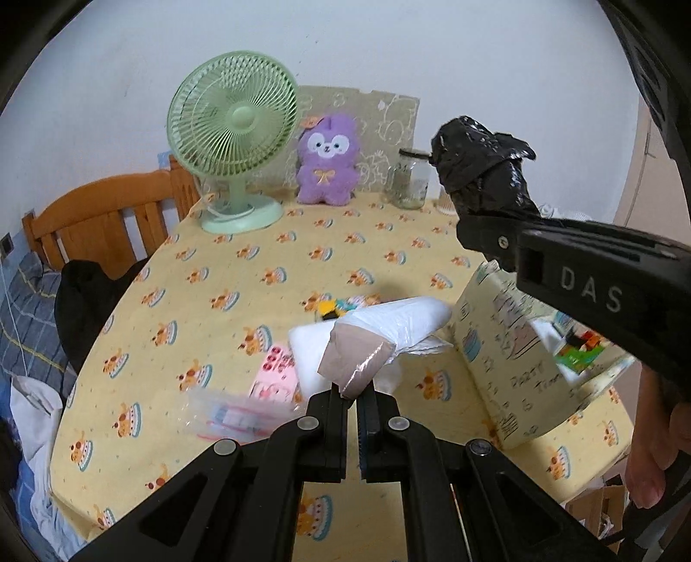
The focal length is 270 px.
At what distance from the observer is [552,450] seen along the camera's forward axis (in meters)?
0.176

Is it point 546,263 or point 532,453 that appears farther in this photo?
point 532,453

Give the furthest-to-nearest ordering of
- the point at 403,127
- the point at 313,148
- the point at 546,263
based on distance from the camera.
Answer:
the point at 403,127 > the point at 313,148 > the point at 546,263

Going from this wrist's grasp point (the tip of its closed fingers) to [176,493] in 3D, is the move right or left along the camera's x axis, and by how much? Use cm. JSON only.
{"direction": "left", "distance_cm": 4.4}

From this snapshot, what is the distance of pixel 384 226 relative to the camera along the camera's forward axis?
0.504 metres

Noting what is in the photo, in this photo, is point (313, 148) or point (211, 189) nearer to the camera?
point (313, 148)

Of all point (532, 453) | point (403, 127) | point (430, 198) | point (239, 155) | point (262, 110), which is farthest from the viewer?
point (430, 198)

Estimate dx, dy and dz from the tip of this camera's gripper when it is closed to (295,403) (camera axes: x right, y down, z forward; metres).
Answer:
(-0.044, 0.050, 0.078)

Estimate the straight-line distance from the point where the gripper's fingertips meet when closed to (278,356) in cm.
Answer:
13.3

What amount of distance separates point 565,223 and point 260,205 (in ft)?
1.704

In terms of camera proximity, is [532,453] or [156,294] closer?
[532,453]

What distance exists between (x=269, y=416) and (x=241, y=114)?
377 mm

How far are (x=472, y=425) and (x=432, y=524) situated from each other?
0.203 metres

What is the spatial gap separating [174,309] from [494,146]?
35.8 cm

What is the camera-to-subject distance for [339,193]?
1.808 ft

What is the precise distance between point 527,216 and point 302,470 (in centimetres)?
13.4

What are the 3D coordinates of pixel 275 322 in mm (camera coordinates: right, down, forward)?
(-81, 22, 288)

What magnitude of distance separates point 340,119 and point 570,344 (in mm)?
616

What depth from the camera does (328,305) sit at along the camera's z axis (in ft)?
0.922

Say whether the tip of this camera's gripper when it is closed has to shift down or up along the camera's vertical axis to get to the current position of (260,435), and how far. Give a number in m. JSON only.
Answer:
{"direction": "down", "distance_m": 0.071}

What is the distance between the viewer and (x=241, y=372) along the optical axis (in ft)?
0.769

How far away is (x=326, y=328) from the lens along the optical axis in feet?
0.760

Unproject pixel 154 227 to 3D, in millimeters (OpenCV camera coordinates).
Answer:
(-565, -219, 604)

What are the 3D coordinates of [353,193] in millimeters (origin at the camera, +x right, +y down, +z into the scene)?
(14, -279, 644)

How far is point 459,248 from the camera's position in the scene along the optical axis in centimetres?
46.1

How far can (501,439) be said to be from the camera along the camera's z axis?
0.605 feet

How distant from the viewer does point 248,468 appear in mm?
63
